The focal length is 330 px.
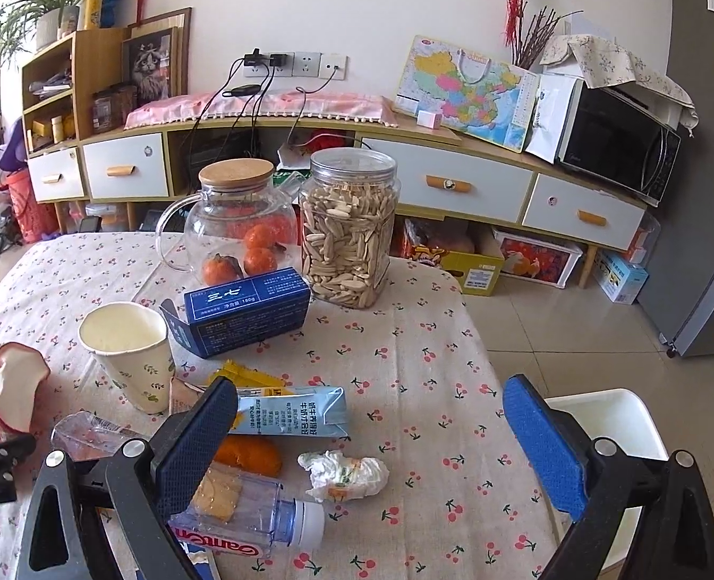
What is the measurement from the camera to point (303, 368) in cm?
28.6

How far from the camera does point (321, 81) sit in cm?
89.4

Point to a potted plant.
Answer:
(54, 10)

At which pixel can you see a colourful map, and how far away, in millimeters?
(468, 89), 817 millimeters

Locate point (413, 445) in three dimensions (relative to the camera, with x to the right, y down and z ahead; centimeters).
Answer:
(4.3, 12.1, 23.2)

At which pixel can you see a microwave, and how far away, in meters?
(619,149), 0.631 meters

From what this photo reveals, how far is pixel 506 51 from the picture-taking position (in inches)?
29.54

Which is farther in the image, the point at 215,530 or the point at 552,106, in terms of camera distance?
the point at 552,106

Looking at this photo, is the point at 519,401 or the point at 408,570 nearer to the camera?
the point at 519,401

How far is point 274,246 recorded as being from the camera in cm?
35.5

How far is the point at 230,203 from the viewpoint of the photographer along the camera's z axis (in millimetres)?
312

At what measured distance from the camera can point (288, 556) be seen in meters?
0.16

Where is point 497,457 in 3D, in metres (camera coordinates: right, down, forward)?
(0.115, 0.139, 0.228)

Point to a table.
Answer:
[424,325]

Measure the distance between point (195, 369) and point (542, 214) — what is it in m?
0.93

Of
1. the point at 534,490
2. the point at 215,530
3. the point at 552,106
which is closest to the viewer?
the point at 215,530

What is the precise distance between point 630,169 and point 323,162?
94.1 cm

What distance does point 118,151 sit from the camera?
74.2 centimetres

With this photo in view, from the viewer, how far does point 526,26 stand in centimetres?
67.1

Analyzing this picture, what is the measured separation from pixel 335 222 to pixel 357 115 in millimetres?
575

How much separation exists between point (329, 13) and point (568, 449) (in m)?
1.14

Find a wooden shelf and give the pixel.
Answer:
(53, 99)
